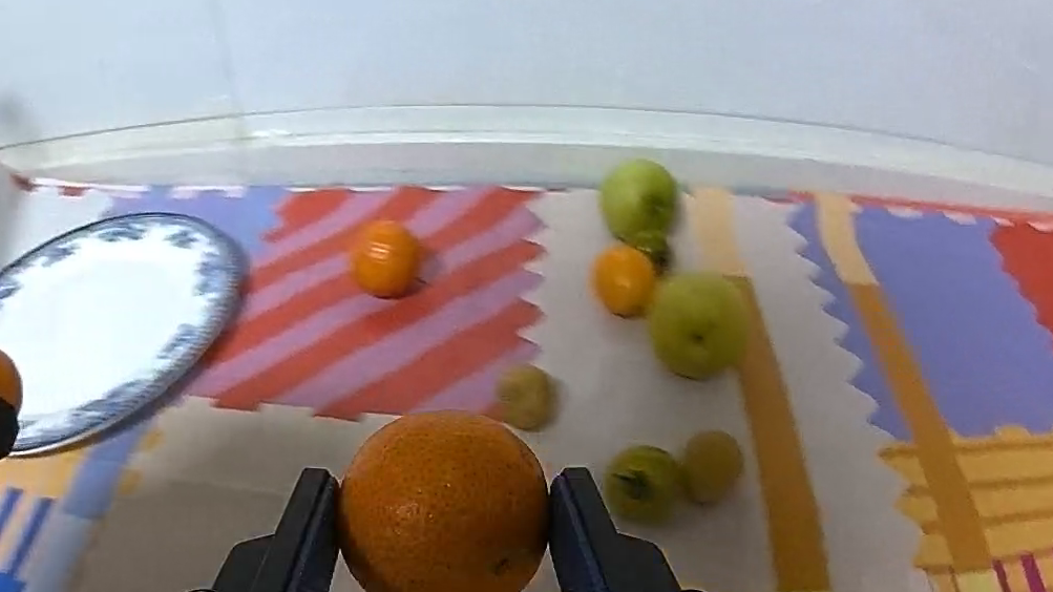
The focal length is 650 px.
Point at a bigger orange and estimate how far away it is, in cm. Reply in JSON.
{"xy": [443, 515], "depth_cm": 10.1}
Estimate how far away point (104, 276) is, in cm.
39.2
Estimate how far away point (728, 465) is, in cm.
22.9
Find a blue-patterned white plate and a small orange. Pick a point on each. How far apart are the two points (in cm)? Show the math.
Blue-patterned white plate: pixel (105, 316), depth ≈ 36.0 cm
Small orange: pixel (384, 250), depth ≈ 33.8 cm
Gap across the image ≈ 18.0 cm
Depth gap = 36.0 − 33.8 = 2.2 cm
Total distance = √(gap across the image² + depth gap²) = √(18.0² + 2.2²) = 18.1 cm
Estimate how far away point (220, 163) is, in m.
0.441
